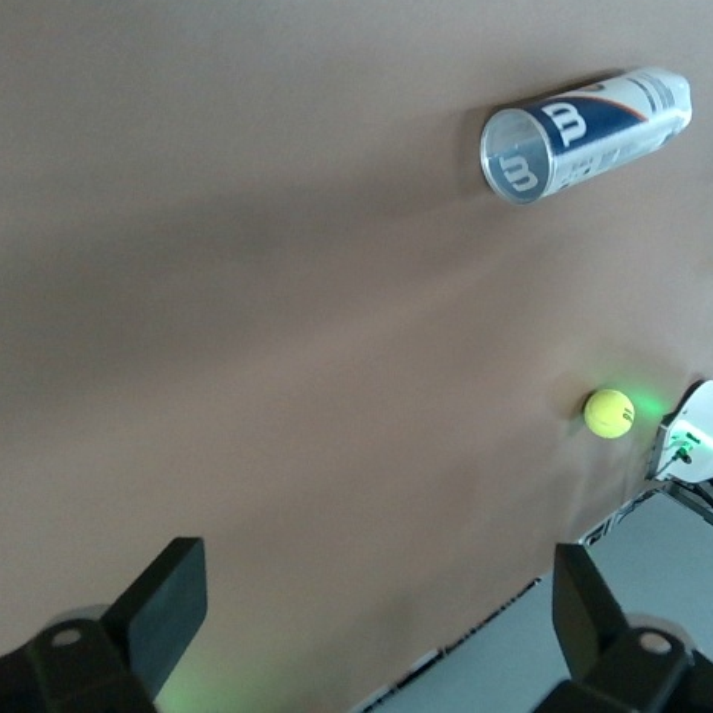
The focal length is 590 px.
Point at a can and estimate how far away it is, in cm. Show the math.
Position in the image: (542, 147)
Edge pixels: (574, 90), (599, 173)
Size in pixels = sqrt((599 - 574)^2 + (173 - 90)^2) = 87 px
Physical size: about 7.3 cm
Distance = focal length * physical size / size in pixels = 590 * 7.3 / 87 = 49.5 cm
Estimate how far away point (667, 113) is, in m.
0.544
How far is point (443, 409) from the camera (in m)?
0.620
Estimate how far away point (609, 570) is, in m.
1.025
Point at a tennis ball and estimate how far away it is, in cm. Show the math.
Position in the image: (606, 411)
Edge pixels: (583, 413), (634, 413)
Size in pixels = 634 - 583 = 51 px
Physical size: about 6.5 cm
Distance = focal length * physical size / size in pixels = 590 * 6.5 / 51 = 75.2 cm
